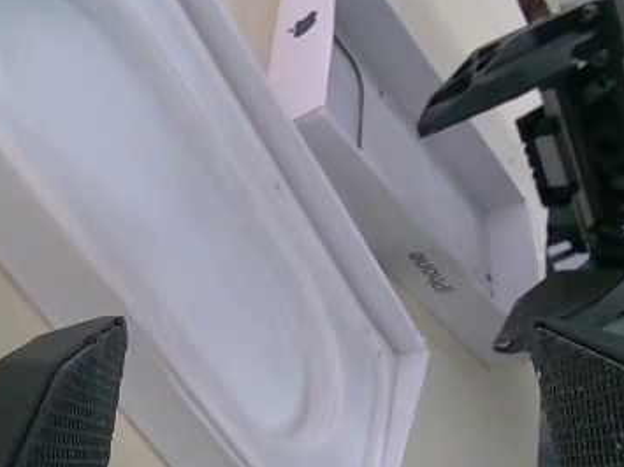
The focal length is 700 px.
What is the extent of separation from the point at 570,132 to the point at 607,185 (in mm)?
22

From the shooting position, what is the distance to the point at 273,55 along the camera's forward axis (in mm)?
310

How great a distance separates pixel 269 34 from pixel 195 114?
0.327 ft

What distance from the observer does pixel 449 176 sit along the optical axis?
0.45 m

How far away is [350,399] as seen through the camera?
10.00 inches

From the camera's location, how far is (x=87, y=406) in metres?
0.08

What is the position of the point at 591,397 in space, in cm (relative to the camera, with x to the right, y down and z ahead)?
(3.5, 2.1, 8.7)

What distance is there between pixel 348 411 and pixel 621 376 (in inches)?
6.99

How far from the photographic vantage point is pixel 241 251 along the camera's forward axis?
23.5 cm

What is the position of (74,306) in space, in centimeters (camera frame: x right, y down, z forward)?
(-5.7, 1.7, 16.1)

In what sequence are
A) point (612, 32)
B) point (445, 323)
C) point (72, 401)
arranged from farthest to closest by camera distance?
1. point (445, 323)
2. point (612, 32)
3. point (72, 401)

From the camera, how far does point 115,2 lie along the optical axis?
216mm

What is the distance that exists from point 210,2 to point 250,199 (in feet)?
0.23

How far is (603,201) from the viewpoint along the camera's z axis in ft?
0.81

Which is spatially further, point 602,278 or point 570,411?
point 602,278

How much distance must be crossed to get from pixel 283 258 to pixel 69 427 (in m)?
0.18

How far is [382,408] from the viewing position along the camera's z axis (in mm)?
268

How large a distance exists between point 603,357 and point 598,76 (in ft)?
0.57

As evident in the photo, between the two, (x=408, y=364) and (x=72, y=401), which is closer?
(x=72, y=401)

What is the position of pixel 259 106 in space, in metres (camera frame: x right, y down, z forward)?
(-0.019, -0.046, 0.254)

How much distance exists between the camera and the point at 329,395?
247 millimetres

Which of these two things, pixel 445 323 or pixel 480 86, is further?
pixel 445 323

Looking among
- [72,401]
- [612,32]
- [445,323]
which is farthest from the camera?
[445,323]
